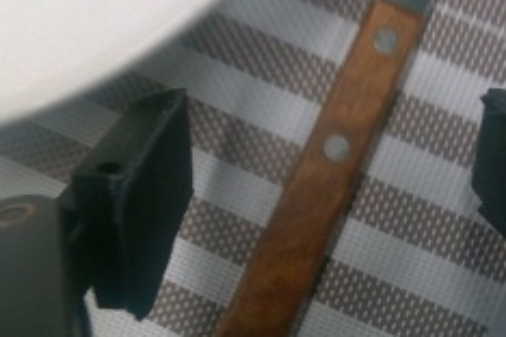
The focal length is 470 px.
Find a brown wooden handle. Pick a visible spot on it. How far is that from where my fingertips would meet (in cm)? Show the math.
Where the fingertips would meet: at (325, 146), depth ≈ 10.8 cm
Brown wooden handle: at (323, 199), depth ≈ 10.8 cm
Forward = object depth − fingertip depth = 10.8 − 10.8 = 0.0 cm
Right of the fingertips ≈ -0.1 cm
Down from the fingertips ≈ 1.2 cm
Straight-line distance = √(forward² + right² + down²) = √(0.0² + (-0.1)² + 1.2²) = 1.2 cm
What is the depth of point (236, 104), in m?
0.119
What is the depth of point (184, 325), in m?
0.119
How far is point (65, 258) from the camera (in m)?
0.066
